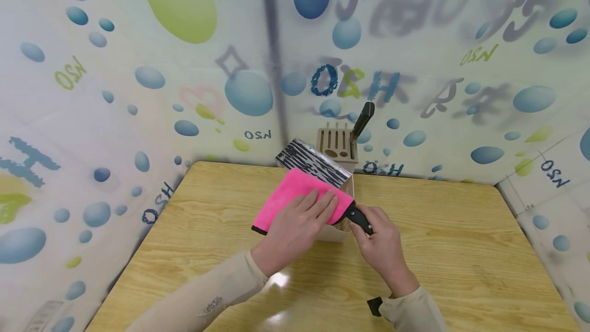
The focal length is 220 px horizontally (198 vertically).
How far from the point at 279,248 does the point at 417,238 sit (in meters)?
0.42

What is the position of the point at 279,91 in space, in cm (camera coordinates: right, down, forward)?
(-4.9, -19.5, 51.6)

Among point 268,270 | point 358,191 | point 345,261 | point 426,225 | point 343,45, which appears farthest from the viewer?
point 358,191

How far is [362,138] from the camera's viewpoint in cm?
63.9

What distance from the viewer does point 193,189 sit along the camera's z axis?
0.69m

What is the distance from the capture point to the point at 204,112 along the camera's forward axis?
0.60 m

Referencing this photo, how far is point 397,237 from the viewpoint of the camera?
1.138ft

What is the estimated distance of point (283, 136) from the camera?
64.1 centimetres

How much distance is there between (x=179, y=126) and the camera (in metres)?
0.64

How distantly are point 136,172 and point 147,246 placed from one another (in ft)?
0.71

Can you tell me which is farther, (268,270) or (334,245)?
(334,245)

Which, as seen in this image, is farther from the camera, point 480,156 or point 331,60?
point 480,156

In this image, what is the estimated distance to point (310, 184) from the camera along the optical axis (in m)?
0.45

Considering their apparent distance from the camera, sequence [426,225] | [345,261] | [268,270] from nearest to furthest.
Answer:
[268,270]
[345,261]
[426,225]

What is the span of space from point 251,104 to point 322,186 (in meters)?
0.30

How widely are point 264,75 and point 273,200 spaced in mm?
307

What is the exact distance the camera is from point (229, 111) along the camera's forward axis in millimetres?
585

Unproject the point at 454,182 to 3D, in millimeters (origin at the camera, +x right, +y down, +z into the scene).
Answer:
(487, 60, 687)

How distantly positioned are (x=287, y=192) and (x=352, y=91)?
0.32 meters

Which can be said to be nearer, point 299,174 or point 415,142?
point 299,174

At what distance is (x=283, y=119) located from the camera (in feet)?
1.94

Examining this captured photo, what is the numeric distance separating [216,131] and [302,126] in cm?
25.8

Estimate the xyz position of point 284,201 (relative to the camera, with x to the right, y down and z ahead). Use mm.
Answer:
(-29, 78, 425)
